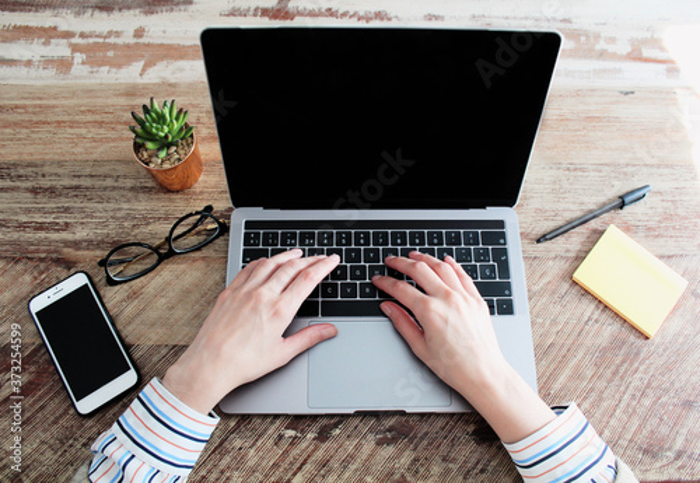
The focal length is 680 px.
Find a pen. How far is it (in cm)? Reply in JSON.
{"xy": [599, 212], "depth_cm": 72.2}
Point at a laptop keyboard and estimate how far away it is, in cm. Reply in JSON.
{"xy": [381, 245], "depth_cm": 69.1}
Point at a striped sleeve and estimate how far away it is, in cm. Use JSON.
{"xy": [151, 440], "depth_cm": 60.0}
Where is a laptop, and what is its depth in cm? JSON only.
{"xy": [378, 186], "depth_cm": 68.4}
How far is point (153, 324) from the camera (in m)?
0.680
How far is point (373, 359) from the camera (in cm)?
65.0
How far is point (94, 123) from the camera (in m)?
0.760
